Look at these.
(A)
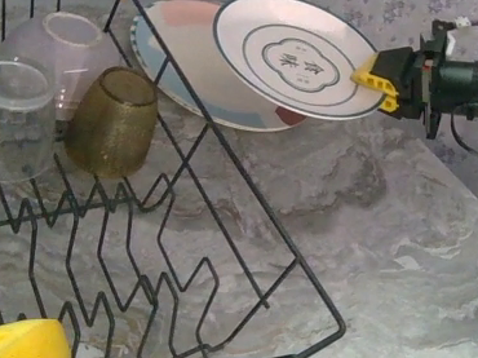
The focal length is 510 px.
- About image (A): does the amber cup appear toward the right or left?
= left
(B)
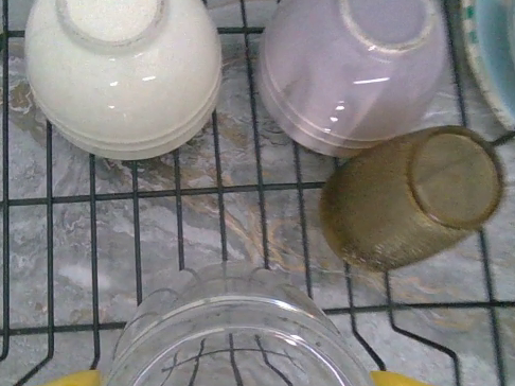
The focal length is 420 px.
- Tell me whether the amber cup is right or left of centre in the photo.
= right
